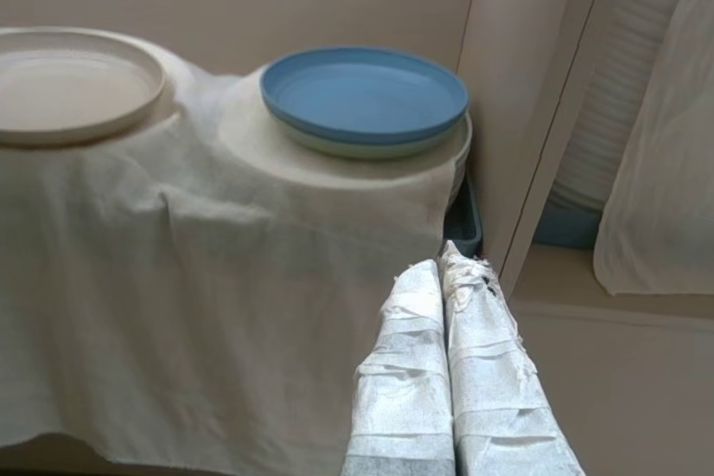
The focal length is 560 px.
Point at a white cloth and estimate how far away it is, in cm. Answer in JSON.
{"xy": [114, 292], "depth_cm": 47.4}
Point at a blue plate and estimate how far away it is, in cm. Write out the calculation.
Location: (360, 95)
Endpoints: (262, 91), (468, 100)
Size in the image = √((468 - 262)² + (100 - 91)²) = 206 px
True size ≈ 19.1 cm
Depth = focal length · true size / size in the image = 560 · 19.1 / 206 = 51.9 cm
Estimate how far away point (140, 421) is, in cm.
53.6
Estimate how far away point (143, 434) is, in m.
0.543
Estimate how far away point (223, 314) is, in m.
0.489
